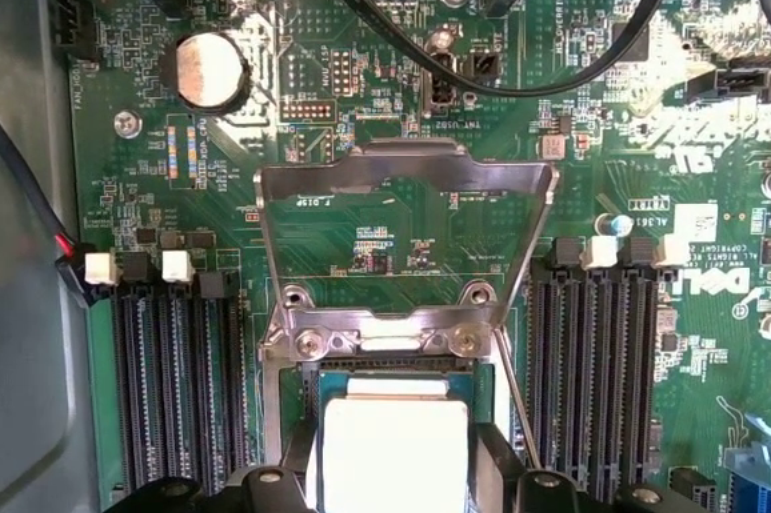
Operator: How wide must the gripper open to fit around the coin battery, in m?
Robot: Close to 0.021 meters.
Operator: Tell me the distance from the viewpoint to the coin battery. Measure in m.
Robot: I'd estimate 0.145 meters.
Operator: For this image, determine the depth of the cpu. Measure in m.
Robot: Somewhere near 0.137 meters.
